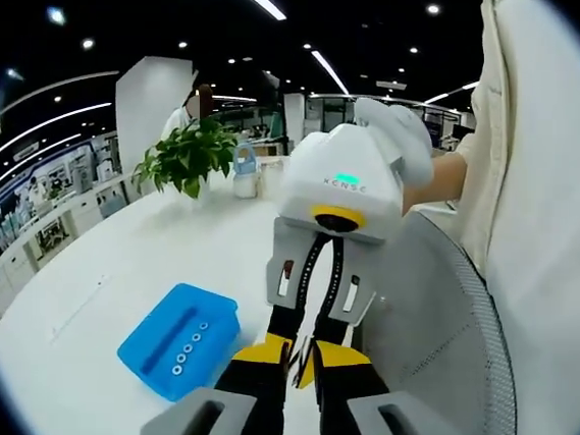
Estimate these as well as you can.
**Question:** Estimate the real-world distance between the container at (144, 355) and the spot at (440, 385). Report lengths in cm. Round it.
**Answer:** 37 centimetres

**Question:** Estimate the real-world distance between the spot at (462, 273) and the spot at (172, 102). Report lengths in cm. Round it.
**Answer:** 354 centimetres

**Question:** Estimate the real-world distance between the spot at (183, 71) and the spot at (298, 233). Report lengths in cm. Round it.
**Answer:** 373 centimetres

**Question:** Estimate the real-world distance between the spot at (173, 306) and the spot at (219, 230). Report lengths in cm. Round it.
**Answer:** 31 centimetres

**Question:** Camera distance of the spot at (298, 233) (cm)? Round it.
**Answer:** 15 centimetres

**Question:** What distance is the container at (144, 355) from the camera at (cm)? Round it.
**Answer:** 21 centimetres

